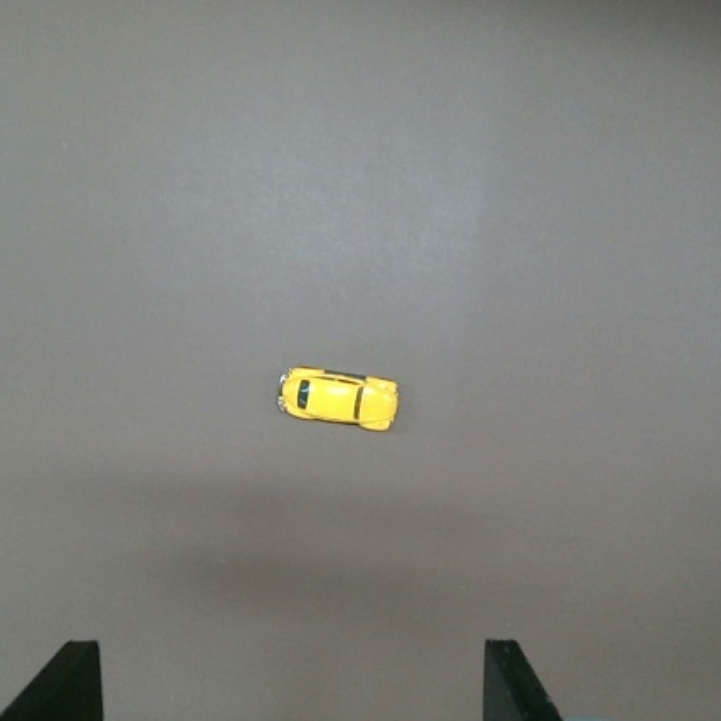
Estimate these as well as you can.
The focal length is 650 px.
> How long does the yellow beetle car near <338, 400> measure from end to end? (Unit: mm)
About 108 millimetres, I think.
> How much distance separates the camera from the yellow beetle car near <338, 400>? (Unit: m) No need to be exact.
Around 0.58 metres.
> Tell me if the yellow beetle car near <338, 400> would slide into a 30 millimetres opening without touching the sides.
nope
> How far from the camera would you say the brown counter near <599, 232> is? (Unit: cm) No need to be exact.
It's about 60 centimetres away.
